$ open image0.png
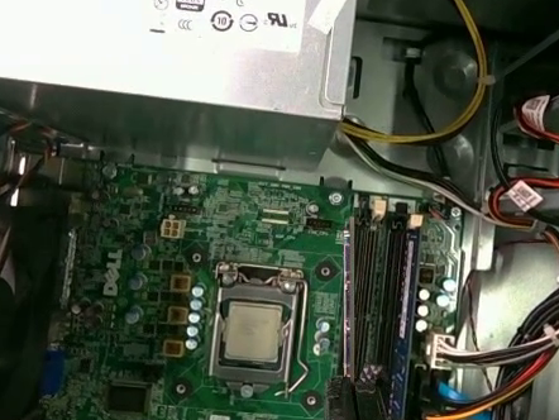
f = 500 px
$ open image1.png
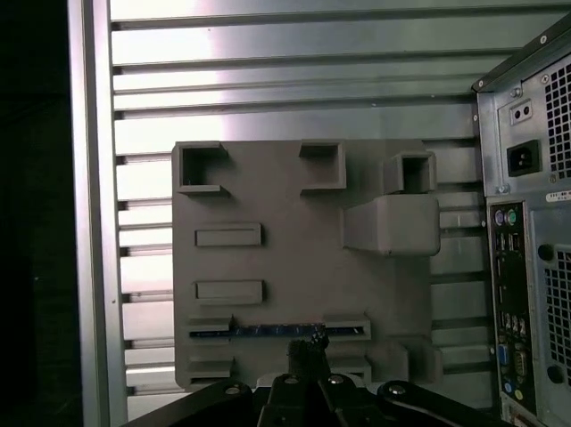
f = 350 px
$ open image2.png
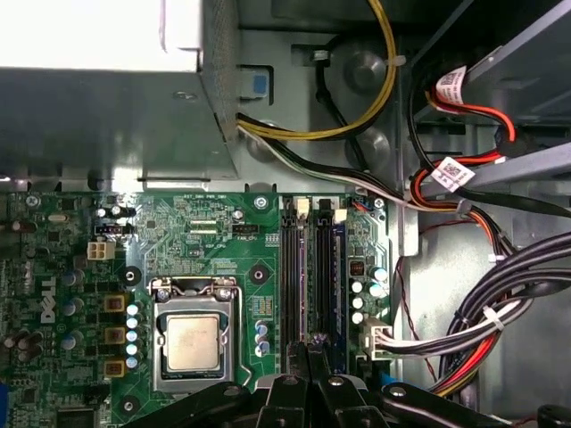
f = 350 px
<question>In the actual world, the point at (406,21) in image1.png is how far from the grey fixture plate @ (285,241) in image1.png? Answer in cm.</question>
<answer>22.5 centimeters.</answer>
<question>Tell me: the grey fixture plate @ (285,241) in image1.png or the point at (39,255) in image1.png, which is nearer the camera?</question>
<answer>The grey fixture plate @ (285,241) in image1.png.</answer>
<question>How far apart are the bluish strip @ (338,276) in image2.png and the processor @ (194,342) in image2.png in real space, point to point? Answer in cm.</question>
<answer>9.1 centimeters.</answer>
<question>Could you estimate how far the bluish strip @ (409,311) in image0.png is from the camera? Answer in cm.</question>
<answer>27.5 centimeters.</answer>
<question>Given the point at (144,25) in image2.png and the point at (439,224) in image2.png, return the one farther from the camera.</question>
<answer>The point at (439,224) in image2.png.</answer>
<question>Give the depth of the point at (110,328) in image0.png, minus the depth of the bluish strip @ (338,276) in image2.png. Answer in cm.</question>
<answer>9.4 centimeters.</answer>
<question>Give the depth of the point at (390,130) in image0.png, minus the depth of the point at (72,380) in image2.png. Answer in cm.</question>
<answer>10.6 centimeters.</answer>
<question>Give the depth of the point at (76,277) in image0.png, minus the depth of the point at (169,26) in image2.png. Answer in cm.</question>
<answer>22.4 centimeters.</answer>
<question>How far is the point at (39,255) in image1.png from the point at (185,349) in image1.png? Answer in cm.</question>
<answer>101.6 centimeters.</answer>
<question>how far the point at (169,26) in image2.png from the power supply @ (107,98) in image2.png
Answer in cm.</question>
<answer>2.7 centimeters.</answer>
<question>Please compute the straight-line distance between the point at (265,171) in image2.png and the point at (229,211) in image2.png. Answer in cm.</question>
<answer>3.5 centimeters.</answer>
